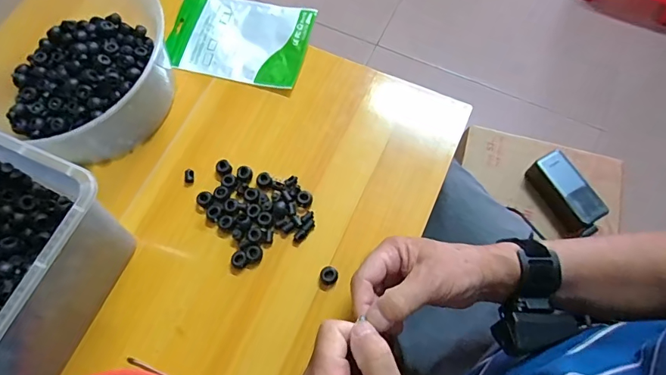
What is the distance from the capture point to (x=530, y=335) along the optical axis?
1.169ft

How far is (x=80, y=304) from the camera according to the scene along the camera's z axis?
399 millimetres

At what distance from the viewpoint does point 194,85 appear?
1.719 feet

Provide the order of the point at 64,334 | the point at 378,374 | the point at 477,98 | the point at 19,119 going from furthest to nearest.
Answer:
1. the point at 477,98
2. the point at 19,119
3. the point at 64,334
4. the point at 378,374

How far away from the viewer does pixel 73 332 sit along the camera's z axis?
16.05 inches

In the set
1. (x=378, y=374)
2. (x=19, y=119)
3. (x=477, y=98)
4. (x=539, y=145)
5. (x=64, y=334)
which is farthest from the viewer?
(x=477, y=98)

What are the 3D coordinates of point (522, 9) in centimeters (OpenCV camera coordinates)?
(52.3, -49.1, 118.0)

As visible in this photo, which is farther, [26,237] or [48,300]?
[26,237]

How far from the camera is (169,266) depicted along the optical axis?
0.454 metres

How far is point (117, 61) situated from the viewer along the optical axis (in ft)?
1.628

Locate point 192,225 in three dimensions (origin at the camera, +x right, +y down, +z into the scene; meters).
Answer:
(-0.151, 0.040, 0.466)

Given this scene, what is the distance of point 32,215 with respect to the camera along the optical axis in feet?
1.375

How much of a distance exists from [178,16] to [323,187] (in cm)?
30.2

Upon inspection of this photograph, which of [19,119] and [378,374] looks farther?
[19,119]

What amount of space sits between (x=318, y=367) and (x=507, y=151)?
1.915 feet

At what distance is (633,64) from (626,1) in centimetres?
15.6

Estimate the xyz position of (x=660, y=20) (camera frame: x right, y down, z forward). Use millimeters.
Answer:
(822, -421, 1072)

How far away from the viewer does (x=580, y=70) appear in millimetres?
1110

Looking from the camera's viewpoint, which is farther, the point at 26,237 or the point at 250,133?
the point at 250,133

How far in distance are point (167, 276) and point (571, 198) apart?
60.4cm

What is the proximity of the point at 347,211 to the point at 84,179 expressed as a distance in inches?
9.68

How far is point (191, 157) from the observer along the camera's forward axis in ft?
1.597

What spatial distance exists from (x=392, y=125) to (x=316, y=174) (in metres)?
0.104
